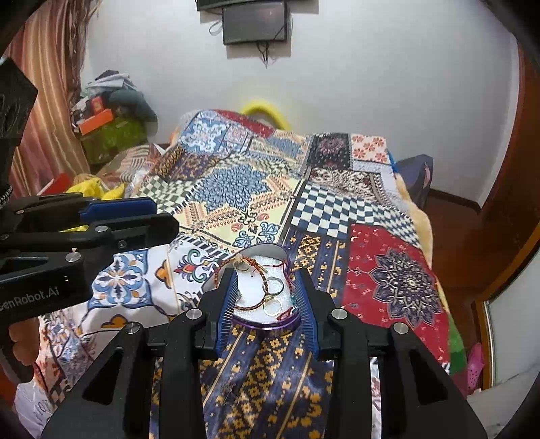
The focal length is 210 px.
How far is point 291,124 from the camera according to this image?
4.227ft

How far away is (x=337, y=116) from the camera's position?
1165mm

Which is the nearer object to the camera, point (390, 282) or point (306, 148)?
point (390, 282)

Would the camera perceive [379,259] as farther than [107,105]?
No

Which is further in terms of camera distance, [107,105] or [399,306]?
[107,105]

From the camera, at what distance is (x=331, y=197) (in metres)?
0.34

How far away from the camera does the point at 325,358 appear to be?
0.07m

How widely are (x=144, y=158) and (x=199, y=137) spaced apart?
52.2cm

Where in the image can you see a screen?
[255,22]

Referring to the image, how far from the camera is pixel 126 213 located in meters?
0.12

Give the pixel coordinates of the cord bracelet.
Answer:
(251, 305)

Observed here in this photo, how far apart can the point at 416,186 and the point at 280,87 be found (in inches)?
41.50

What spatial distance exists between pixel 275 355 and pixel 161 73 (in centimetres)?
178.2

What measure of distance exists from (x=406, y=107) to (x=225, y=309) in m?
1.51

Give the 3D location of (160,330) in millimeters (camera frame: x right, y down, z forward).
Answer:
(-40, 41, 66)

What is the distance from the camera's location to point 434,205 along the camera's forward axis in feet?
4.12

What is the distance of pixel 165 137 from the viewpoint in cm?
155.2

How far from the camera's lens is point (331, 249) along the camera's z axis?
0.26 meters

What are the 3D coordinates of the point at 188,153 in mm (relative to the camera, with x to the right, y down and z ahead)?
(-215, -202, 551)
